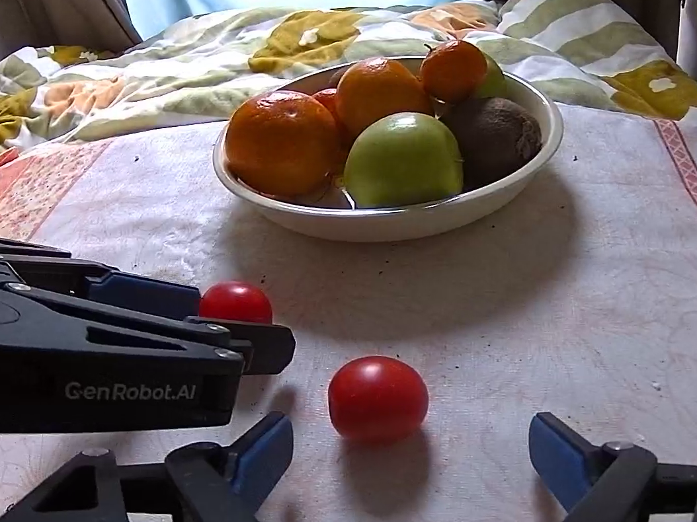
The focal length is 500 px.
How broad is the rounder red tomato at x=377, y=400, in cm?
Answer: 3.4 cm
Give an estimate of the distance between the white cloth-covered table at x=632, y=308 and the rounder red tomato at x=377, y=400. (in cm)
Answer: 12.3 cm
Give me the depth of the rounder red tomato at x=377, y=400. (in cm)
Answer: 15.7 cm
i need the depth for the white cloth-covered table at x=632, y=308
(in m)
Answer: 0.204 m
